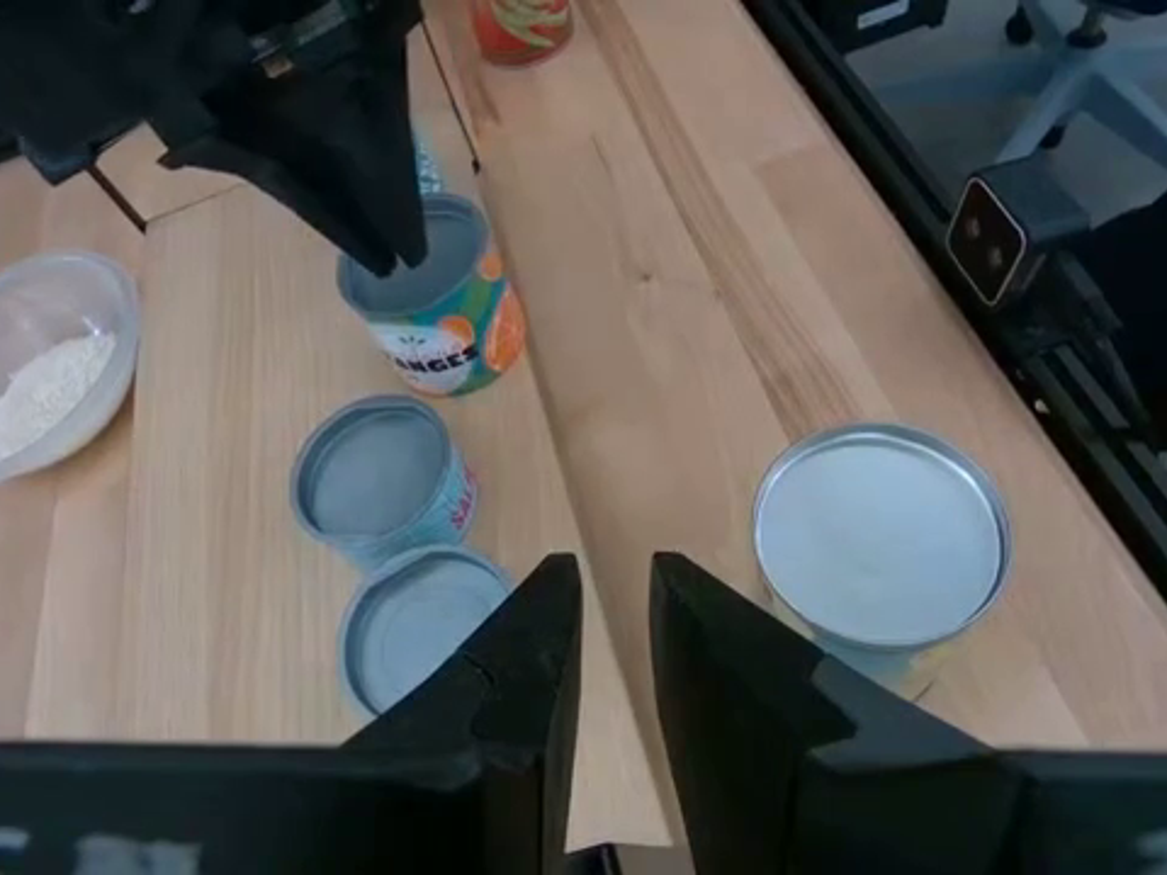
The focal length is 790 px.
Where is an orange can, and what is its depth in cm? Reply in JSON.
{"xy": [511, 47], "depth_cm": 51.8}
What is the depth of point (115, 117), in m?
0.191
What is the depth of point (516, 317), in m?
0.340
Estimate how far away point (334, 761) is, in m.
0.035
